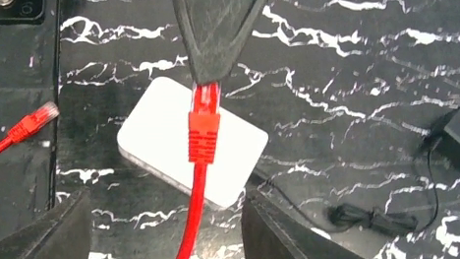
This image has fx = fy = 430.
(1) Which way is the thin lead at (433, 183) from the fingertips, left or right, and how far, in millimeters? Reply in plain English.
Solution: The off-center distance of the thin lead at (433, 183) from the gripper centerline is 234 millimeters to the right.
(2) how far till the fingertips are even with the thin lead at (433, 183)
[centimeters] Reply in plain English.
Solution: The along-axis distance from the fingertips to the thin lead at (433, 183) works out to 12.1 centimeters.
